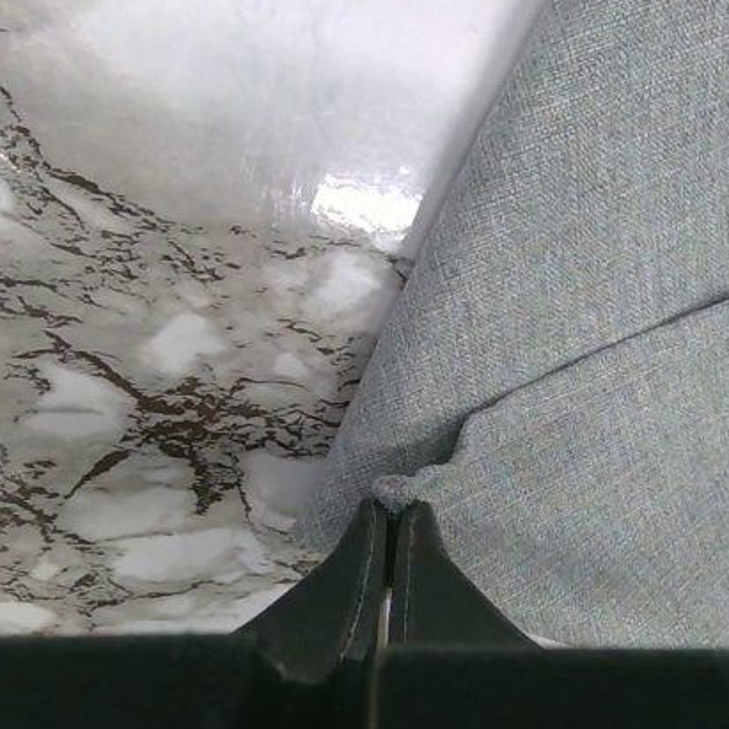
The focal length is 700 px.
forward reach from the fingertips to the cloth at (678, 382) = 4.6 cm
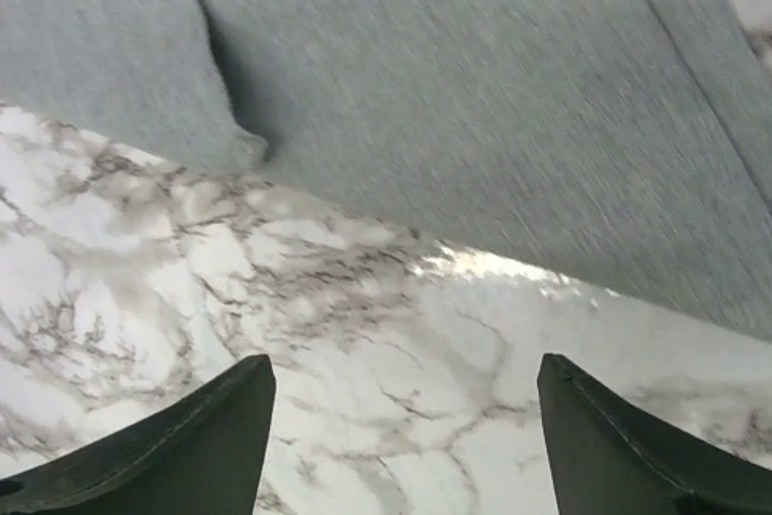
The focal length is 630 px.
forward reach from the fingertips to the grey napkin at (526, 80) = 9.7 cm
